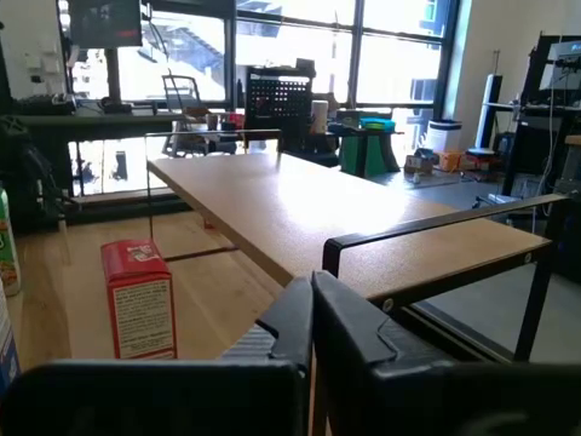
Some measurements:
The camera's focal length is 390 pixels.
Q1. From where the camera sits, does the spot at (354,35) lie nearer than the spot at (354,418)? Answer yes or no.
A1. No.

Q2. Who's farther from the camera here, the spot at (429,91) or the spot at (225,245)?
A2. Probably the spot at (429,91).

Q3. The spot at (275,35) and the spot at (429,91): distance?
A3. approx 2.24 m

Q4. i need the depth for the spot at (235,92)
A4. Around 4.08 m.

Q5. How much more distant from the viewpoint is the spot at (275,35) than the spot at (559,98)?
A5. by 1.14 m

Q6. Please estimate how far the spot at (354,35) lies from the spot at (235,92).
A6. Around 1.58 m.

